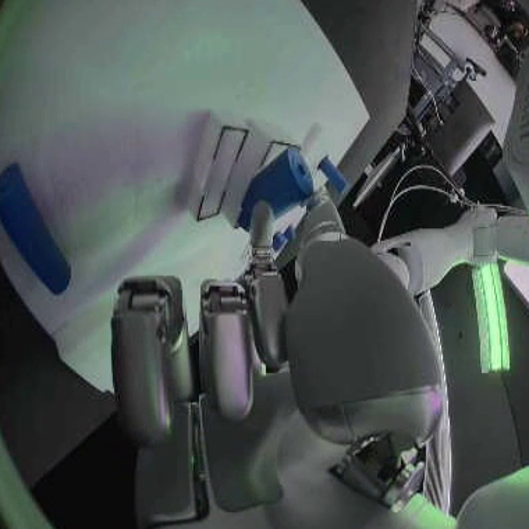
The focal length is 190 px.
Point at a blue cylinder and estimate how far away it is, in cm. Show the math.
Location: (284, 184)
Endpoints: (257, 174), (287, 211)
Span in the image = √((287 - 257)² + (211 - 174)²) = 48 px
Real span ≈ 2.9 cm
Distance from the camera = focal length · real span / span in the image = 190 · 2.9 / 48 = 11.5 cm
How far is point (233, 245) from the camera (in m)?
0.21
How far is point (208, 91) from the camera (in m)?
0.07
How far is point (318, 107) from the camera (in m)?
0.14
